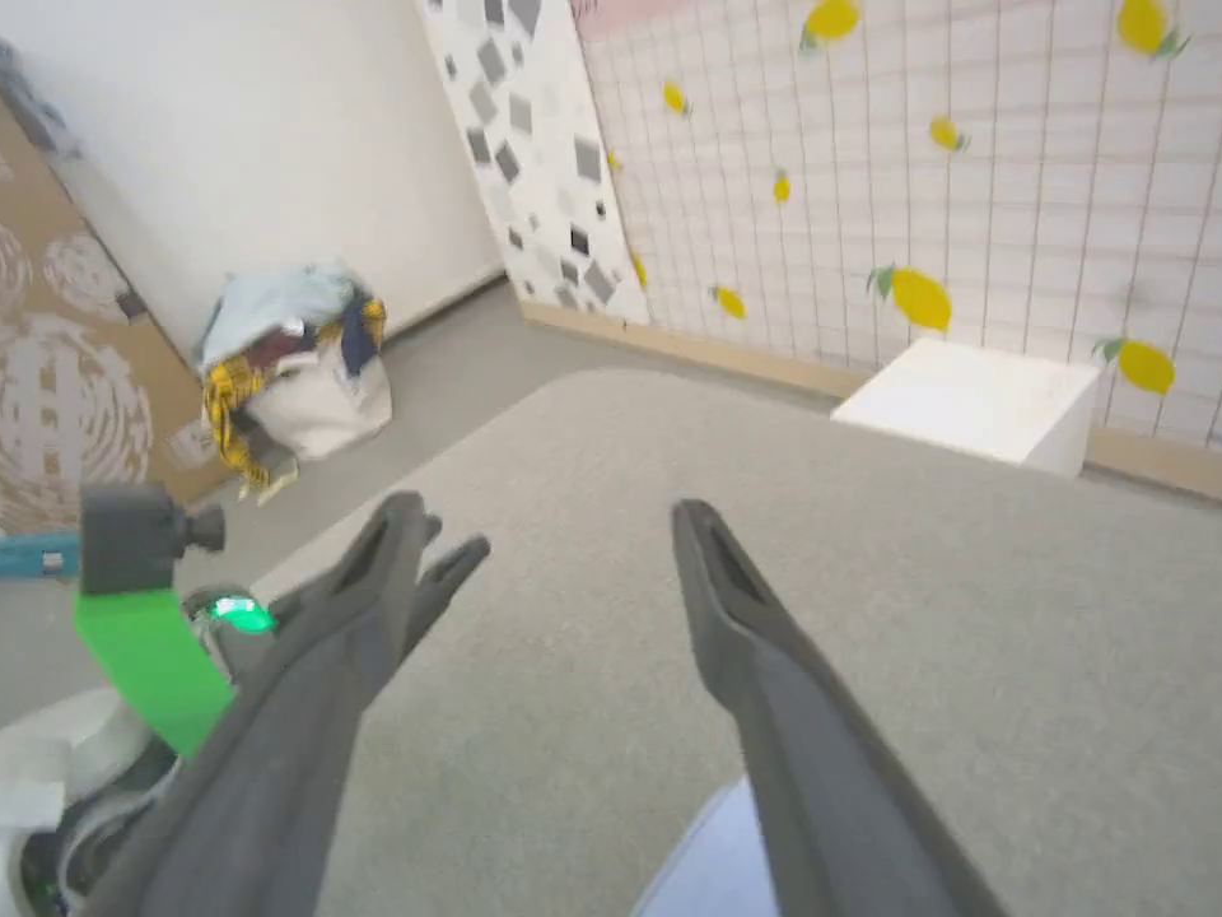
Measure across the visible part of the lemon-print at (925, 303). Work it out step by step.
Physical span ≈ 11.9 cm
Edge pixels: (882, 267), (949, 324)
Span in pixels = sqrt((949 - 882)^2 + (324 - 267)^2) = 88 px
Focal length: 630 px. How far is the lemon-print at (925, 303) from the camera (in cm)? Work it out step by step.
Distance from the camera = focal length * physical span / span in pixels = 630 * 11.9 / 88 = 85.2 cm
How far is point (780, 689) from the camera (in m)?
0.073
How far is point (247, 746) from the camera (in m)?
0.062
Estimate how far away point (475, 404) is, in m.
1.578
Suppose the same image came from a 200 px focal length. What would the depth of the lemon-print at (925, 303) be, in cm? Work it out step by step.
Distance from the camera = focal length * physical span / span in pixels = 200 * 11.9 / 88 = 27.0 cm
